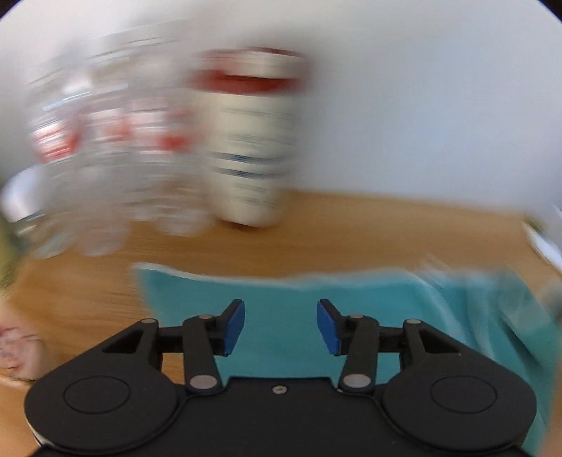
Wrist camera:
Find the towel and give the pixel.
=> [281, 299]
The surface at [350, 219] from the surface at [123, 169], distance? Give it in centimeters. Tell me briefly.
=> About 31.1 cm, straight-line.
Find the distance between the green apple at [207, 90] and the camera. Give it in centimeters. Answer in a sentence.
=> I can't see the green apple here.
